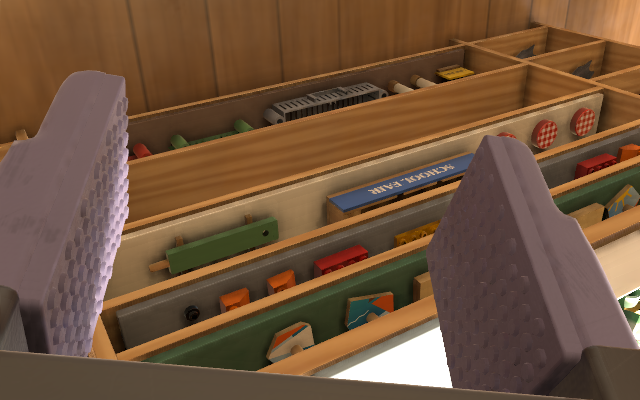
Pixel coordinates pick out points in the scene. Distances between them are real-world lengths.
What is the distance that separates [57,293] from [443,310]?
0.08m

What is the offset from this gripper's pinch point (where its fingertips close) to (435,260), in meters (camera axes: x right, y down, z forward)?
(0.032, 0.019, 0.011)

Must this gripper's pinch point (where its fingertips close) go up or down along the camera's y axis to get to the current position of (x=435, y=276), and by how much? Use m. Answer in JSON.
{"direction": "down", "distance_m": 0.023}

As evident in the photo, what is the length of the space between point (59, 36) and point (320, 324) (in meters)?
0.69

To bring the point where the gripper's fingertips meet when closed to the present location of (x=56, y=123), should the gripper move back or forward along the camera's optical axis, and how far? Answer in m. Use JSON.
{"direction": "back", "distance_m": 0.033}

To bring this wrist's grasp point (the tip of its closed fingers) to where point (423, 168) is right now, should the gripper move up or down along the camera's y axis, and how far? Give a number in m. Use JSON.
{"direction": "up", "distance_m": 0.042}

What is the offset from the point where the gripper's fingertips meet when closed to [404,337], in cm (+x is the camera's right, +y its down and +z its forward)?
(8.2, 13.0, 41.8)

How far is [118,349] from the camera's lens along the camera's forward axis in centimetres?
62.9

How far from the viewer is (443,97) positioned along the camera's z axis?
1153 mm

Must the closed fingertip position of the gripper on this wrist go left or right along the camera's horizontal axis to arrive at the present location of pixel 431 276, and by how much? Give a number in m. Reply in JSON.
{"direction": "right", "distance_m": 0.031}

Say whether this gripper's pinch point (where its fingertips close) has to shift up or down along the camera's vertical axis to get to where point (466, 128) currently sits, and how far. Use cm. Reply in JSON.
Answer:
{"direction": "up", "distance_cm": 10.8}

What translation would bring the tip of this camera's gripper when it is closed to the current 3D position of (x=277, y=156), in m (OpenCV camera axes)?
(-0.066, -0.068, 0.886)

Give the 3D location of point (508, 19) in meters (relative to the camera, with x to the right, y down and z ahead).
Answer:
(0.463, -0.444, 1.489)

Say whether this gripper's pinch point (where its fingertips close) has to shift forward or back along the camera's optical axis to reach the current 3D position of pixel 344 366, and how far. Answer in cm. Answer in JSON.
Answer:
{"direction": "forward", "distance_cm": 39.0}

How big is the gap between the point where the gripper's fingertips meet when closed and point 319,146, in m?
0.93

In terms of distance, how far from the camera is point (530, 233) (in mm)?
105

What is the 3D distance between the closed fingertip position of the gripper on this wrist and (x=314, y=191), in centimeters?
70.9

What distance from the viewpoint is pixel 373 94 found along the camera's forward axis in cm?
124.7

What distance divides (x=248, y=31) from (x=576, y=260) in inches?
44.27

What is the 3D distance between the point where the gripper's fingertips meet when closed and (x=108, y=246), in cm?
4.1
